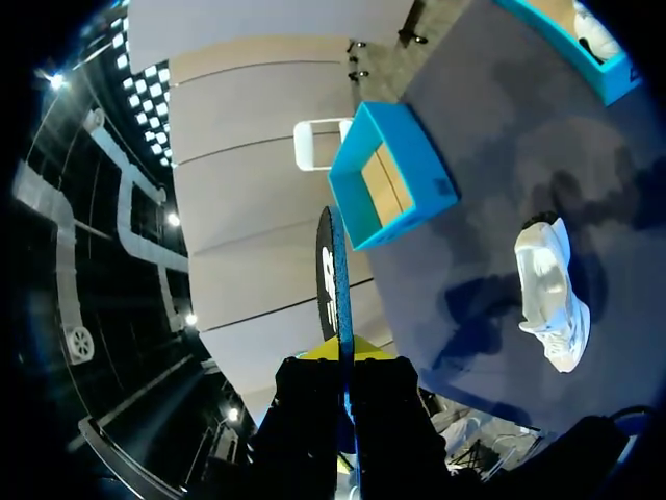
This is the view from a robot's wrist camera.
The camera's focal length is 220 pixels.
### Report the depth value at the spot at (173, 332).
4.220 metres from the camera.

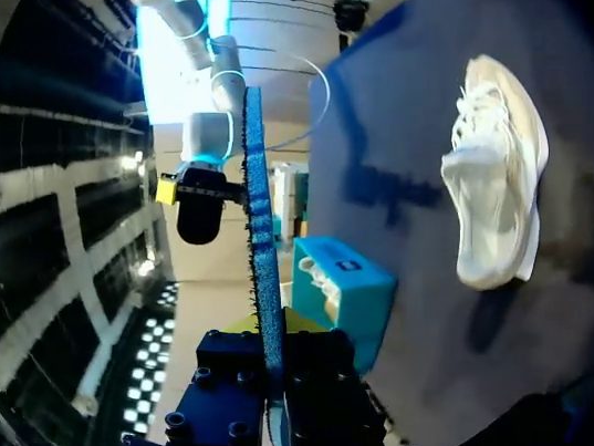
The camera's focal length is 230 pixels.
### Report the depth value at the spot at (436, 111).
0.325 metres from the camera.

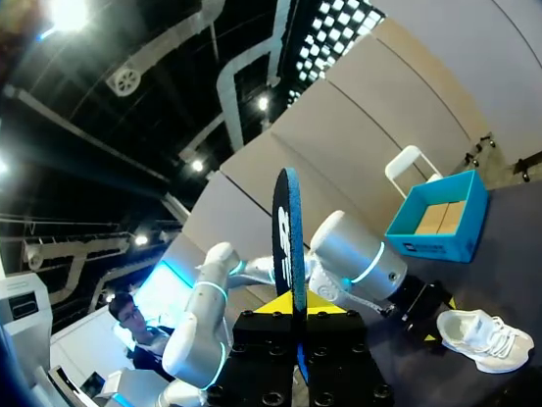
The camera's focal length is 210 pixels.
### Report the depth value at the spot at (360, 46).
1.580 metres from the camera.

